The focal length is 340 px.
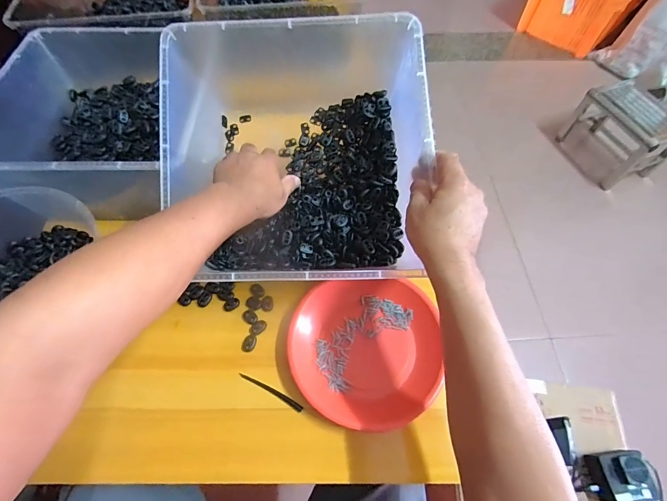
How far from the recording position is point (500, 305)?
44.33 inches

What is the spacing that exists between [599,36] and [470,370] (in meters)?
2.089

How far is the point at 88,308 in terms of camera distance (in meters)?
0.213

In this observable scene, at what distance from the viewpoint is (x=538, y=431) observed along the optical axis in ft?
0.839

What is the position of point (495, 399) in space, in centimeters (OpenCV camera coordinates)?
(12.7, 11.6, 26.5)

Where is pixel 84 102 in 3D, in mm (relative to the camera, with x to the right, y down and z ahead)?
(-435, -258, 603)

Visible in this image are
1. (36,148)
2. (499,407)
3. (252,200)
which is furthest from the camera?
(36,148)

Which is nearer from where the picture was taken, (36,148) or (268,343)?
(268,343)

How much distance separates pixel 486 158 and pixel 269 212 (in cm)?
104.9

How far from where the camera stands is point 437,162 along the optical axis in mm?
368

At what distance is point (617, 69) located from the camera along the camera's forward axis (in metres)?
1.574

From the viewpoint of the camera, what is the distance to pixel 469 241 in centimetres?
31.3

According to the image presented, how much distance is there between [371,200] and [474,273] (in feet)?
0.688

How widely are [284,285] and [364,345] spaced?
0.139 meters

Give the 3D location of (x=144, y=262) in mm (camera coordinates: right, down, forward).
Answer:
(-139, 9, 252)

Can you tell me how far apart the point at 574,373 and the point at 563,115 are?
1216mm

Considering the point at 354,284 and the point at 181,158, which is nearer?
the point at 181,158

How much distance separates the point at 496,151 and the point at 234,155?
1.044m

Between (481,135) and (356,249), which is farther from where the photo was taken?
(481,135)

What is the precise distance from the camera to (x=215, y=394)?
0.419m

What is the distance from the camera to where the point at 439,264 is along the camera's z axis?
1.010 ft

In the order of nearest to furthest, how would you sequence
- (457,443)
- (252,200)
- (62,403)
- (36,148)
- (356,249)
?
(62,403), (457,443), (252,200), (356,249), (36,148)

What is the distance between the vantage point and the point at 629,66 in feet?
5.064
